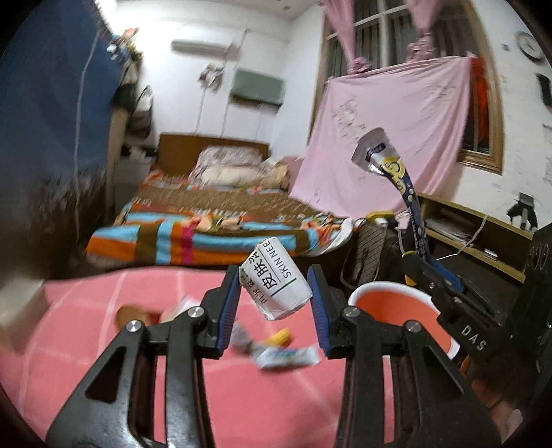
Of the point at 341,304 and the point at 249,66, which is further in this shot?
the point at 249,66

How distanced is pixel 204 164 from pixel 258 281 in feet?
7.180

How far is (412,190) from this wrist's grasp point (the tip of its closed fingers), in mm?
125

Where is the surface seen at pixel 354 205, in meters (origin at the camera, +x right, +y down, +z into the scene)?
(0.593, -0.100, 1.447)

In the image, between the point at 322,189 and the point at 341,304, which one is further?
the point at 322,189

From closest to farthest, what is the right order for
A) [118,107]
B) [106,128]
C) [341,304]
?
[341,304], [106,128], [118,107]

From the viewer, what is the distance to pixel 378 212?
0.951 meters

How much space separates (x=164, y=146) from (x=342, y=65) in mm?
2114

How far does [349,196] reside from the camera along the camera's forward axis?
1497 mm

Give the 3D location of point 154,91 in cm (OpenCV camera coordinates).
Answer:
(-144.8, -157.1, 194.5)

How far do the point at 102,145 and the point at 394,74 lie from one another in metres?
2.256

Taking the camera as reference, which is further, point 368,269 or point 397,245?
point 368,269

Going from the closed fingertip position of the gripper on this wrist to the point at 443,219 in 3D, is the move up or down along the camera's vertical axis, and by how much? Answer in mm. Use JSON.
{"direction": "up", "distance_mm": 38}

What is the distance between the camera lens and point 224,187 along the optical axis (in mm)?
1977

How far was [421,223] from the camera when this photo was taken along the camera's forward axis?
13.9cm

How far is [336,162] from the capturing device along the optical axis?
162.1cm

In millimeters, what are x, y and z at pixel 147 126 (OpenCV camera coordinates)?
(-1468, -1095, 2005)

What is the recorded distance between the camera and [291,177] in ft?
7.474

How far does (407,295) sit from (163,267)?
0.710 metres

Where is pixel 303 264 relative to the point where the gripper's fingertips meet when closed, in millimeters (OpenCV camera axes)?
(132, 155, 741)

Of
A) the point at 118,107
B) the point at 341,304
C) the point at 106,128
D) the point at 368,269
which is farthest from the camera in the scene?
the point at 118,107

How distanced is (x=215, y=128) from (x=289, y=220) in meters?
1.868

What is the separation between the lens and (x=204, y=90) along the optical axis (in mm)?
2206

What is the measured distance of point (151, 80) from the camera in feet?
6.153

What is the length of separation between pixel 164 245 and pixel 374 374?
0.689 meters

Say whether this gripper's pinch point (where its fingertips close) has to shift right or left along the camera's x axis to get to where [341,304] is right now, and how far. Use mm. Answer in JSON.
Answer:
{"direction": "right", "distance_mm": 30}

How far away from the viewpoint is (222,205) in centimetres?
136.2
